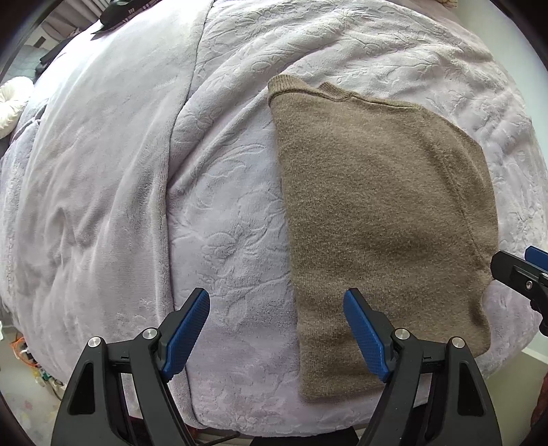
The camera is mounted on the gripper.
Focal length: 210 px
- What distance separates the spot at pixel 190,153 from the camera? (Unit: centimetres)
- About 22.2 centimetres from the camera.
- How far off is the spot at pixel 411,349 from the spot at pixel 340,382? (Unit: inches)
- 4.8 inches
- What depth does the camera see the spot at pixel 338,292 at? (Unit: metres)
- 0.153 metres, roughly.
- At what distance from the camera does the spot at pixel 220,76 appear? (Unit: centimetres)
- 21.2 centimetres, roughly.
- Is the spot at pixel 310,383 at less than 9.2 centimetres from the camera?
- Nope.
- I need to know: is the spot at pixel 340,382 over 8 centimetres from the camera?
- Yep.
